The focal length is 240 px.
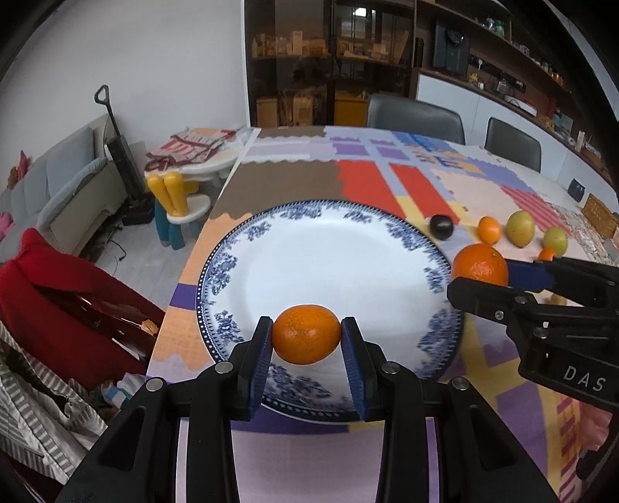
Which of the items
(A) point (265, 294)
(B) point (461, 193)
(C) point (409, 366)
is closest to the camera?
(C) point (409, 366)

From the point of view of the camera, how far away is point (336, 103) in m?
1.005

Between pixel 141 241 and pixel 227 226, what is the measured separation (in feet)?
5.024

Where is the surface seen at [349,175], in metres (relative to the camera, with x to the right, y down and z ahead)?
(0.066, -0.134, 0.342)

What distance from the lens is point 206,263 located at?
0.629 ft

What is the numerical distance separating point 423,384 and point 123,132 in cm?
210.0

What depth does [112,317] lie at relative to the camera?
22.3cm

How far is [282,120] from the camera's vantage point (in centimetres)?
116.2

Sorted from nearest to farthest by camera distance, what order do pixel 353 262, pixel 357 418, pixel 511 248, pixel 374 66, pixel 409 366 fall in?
1. pixel 357 418
2. pixel 409 366
3. pixel 353 262
4. pixel 511 248
5. pixel 374 66

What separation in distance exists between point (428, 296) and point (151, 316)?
0.376 metres

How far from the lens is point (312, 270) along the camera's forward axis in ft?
0.665

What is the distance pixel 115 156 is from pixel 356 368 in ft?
6.156

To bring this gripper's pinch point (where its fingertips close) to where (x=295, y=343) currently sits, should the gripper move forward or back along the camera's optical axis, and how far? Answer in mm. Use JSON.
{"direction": "back", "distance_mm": 29}

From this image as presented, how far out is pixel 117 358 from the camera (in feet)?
0.851

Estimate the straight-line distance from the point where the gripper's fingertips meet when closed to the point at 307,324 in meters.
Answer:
0.027

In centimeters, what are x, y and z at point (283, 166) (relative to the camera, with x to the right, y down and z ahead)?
(-3.8, -15.6, 36.3)

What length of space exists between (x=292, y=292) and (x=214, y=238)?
107mm

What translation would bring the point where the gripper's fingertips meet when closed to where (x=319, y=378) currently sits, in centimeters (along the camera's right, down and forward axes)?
(0.8, 3.6, 0.3)

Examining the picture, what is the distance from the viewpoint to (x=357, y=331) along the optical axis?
0.339 feet

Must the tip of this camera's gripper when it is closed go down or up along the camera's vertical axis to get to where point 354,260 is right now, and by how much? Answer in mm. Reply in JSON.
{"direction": "up", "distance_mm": 37}

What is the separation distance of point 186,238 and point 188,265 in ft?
4.334

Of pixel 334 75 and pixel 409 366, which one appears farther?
pixel 334 75

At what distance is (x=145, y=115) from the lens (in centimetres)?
114.9

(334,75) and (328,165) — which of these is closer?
(328,165)

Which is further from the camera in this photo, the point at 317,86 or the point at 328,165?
the point at 317,86

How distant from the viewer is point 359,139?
48.2 centimetres

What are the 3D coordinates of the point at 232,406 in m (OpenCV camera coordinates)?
(-0.023, 0.045, 0.063)
